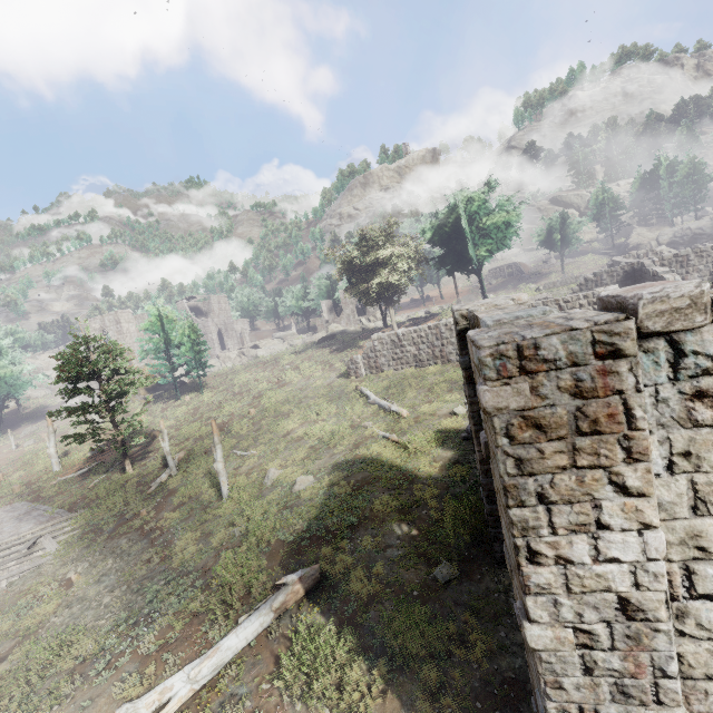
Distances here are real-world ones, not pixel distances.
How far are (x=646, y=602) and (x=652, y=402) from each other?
193 centimetres

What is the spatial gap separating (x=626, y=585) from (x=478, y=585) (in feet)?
19.2

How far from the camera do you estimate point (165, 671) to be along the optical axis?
26.8 feet

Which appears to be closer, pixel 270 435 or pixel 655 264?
pixel 270 435

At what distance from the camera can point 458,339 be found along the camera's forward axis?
7.95 metres

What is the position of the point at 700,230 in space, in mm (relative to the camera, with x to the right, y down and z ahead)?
(43323, -15939, 44938)

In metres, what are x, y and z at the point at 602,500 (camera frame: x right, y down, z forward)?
(2.31, 1.36, 3.36)

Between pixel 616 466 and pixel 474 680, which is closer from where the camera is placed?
pixel 616 466

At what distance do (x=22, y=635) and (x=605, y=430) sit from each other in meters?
18.1

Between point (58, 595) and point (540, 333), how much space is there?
60.9 ft

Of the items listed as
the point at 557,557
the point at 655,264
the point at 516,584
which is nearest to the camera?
the point at 557,557

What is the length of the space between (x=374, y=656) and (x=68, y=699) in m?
7.04

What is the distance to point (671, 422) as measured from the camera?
3.41m

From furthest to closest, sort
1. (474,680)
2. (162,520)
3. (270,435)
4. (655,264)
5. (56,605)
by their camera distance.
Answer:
(655,264)
(270,435)
(162,520)
(56,605)
(474,680)

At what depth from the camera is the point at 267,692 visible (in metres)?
7.29

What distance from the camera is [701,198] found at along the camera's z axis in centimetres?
4841

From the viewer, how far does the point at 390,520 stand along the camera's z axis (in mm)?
10719

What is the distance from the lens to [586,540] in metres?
3.46

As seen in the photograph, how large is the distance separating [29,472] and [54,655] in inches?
1082

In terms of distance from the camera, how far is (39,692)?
29.2 feet

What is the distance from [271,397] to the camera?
94.2ft

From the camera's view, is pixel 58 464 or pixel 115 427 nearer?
pixel 115 427

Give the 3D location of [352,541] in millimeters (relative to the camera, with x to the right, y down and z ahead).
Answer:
(-115, 5467, 10508)
